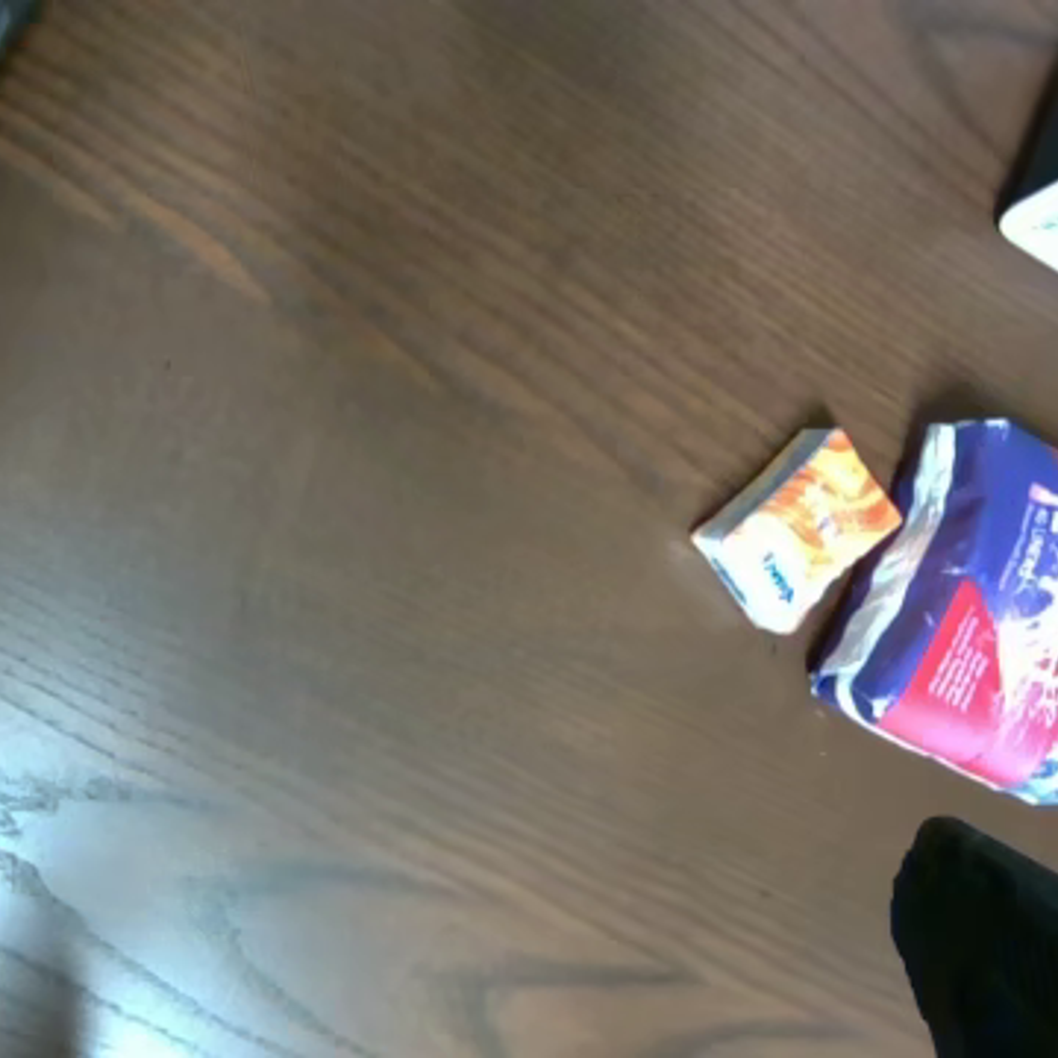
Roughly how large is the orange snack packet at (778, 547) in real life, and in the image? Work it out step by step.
True size ≈ 7.3 cm
Endpoints: (733, 591), (863, 468)
Size in the image = √((863 − 733)² + (591 − 468)²) = 179 px
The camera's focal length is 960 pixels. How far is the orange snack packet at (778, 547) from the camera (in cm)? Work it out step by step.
Distance from the camera = focal length × true size ÷ size in the image = 960 × 7.3 ÷ 179 = 39.2 cm
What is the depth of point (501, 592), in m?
0.390
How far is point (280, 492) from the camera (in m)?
0.369
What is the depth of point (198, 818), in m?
0.365
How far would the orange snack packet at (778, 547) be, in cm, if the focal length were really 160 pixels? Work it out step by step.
Distance from the camera = focal length × true size ÷ size in the image = 160 × 7.3 ÷ 179 = 6.5 cm
